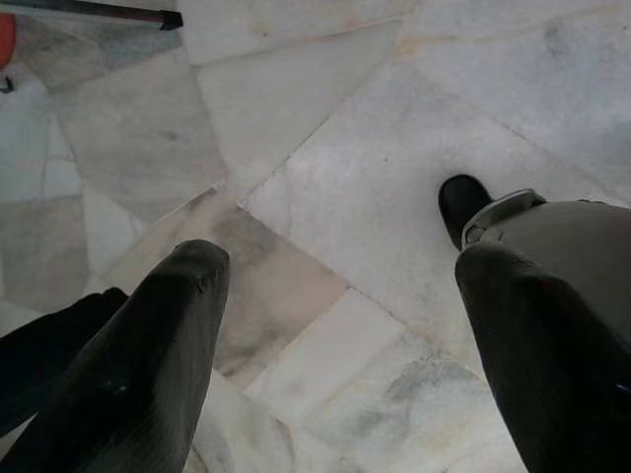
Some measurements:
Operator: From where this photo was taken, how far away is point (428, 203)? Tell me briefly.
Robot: About 59.8 centimetres.
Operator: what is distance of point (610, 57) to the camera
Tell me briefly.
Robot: About 51.5 centimetres from the camera.
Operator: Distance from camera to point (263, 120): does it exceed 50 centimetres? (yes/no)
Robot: yes
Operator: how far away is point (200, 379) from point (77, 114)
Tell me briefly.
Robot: approx 84.2 centimetres
